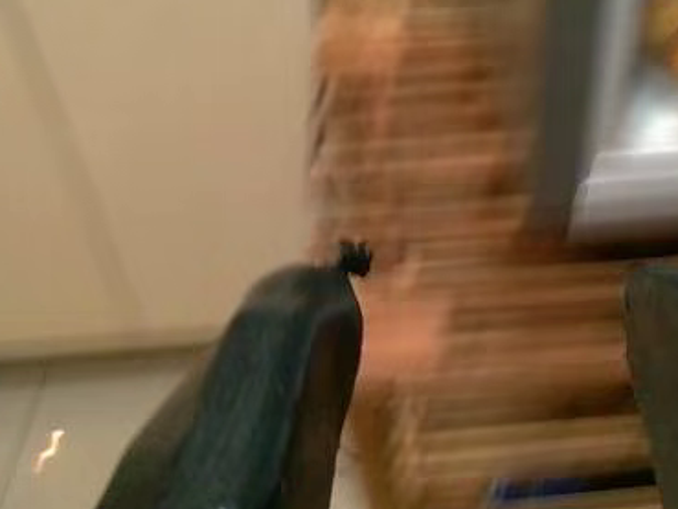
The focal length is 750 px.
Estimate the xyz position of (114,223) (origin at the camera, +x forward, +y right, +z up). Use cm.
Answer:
(87.6, -24.8, 3.5)

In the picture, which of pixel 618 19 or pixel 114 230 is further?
pixel 114 230

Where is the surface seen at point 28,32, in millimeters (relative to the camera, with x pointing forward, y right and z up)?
(720, -284, 206)

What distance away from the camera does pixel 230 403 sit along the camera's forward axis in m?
0.067

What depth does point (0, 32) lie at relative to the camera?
0.721 m

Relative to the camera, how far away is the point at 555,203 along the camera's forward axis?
0.304 m

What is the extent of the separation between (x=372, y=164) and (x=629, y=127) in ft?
0.432

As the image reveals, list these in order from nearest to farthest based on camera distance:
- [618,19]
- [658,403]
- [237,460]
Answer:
[237,460], [658,403], [618,19]

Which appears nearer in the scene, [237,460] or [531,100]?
[237,460]

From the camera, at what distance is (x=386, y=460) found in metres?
0.328

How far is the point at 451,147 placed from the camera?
0.380 metres

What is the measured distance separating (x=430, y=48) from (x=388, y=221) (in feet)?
0.494

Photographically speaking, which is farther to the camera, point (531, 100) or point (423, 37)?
point (423, 37)

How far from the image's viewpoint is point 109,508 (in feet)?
0.207

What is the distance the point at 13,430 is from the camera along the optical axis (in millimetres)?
1048

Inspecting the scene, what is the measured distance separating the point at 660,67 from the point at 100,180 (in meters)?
0.670

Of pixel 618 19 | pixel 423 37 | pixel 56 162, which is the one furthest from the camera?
pixel 56 162

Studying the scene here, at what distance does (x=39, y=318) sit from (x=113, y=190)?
9.09 inches

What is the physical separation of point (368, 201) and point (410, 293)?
6.9 cm

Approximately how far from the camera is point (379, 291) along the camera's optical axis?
310 mm

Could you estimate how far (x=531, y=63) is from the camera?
0.270m

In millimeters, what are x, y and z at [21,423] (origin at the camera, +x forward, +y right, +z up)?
(1056, -413, -221)
